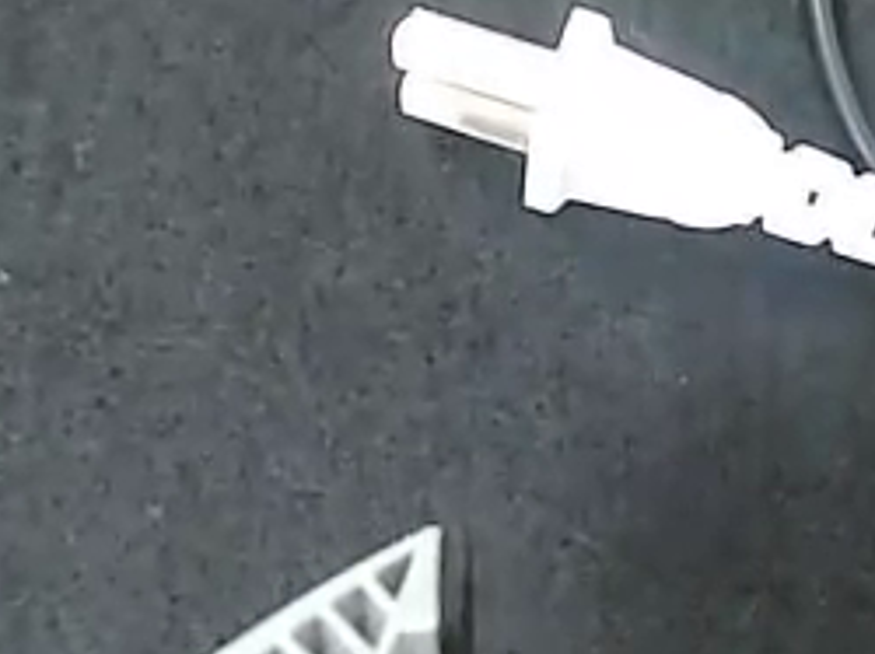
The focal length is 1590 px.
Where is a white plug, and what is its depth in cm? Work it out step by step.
Pixel: (614, 127)
Opposite edges: (404, 20), (805, 243)
Apparent span = √((805 − 404)² + (243 − 20)²) = 459 px
True span ≈ 4.6 cm
Depth = focal length × true span / apparent span = 1590 × 4.6 / 459 = 15.9 cm
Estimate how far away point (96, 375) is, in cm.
16.8
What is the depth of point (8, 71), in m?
0.173
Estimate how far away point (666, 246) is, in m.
0.169
